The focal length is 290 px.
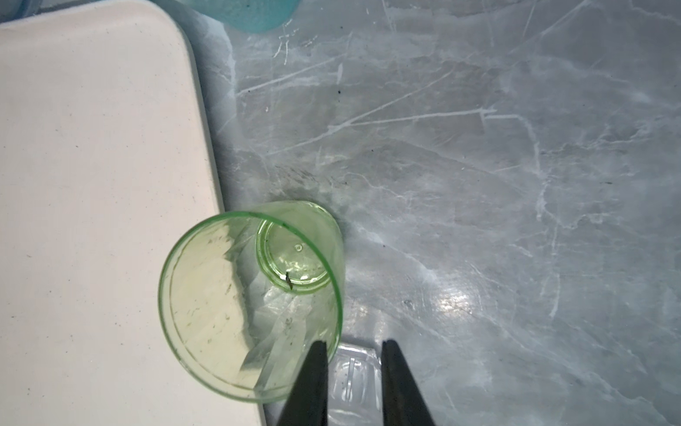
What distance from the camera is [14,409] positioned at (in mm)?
249

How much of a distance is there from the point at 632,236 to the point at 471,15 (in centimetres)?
15.5

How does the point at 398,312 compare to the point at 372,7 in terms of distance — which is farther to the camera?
the point at 398,312

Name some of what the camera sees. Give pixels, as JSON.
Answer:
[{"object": "light green glass", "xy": [249, 301]}]

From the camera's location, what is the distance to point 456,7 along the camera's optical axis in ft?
0.51

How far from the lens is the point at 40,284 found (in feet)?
0.73

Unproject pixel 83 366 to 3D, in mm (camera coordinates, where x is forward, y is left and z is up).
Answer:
(233, 184, -102)

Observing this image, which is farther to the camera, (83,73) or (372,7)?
(83,73)

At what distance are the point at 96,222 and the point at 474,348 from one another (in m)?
0.26

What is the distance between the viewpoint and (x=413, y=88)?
0.545ft

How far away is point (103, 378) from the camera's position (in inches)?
9.16

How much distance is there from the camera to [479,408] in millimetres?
200

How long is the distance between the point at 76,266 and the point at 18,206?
53 mm

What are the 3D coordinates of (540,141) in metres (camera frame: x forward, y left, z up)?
(0.162, -0.118, 0.039)

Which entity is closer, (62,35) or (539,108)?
(539,108)

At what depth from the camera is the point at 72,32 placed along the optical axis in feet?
0.60

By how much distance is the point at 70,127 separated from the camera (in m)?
0.20

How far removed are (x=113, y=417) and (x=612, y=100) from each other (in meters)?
0.39
